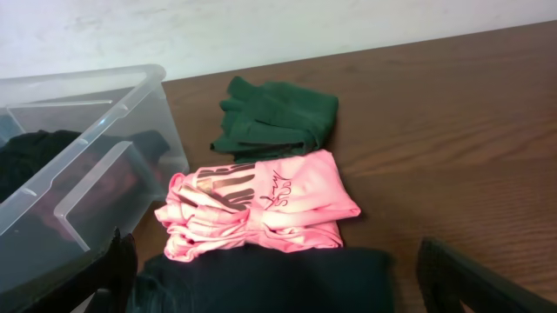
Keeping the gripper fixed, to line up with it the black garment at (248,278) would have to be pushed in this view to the right.
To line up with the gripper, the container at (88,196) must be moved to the right in this image.
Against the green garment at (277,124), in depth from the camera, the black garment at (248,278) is closer.
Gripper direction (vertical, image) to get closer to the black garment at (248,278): down.
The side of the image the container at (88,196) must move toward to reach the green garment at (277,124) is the right.
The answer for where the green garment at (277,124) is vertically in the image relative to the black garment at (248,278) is up.
